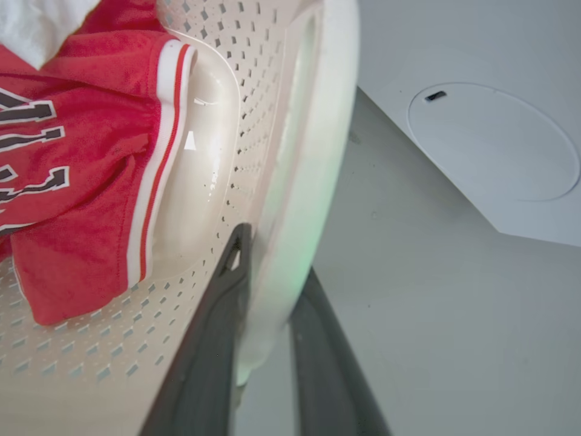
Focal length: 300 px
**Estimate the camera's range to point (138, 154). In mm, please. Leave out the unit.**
189

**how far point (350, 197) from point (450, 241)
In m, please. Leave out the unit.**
0.116

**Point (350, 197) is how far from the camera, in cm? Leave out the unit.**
29.8

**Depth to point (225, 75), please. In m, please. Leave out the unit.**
0.211

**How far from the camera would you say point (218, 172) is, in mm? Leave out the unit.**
220

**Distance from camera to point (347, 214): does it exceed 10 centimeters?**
yes

